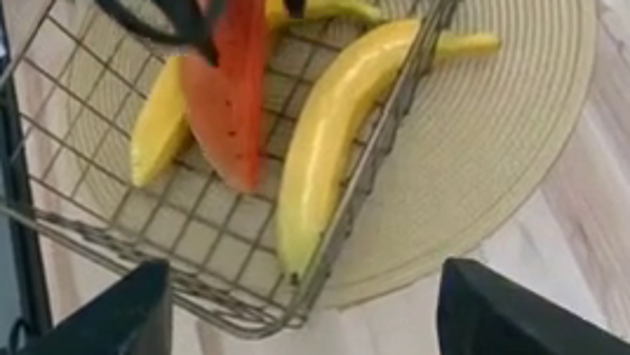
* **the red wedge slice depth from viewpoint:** 45.0 centimeters.
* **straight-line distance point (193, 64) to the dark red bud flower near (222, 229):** No dark red bud flower in this image.
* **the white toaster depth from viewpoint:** White toaster not visible.
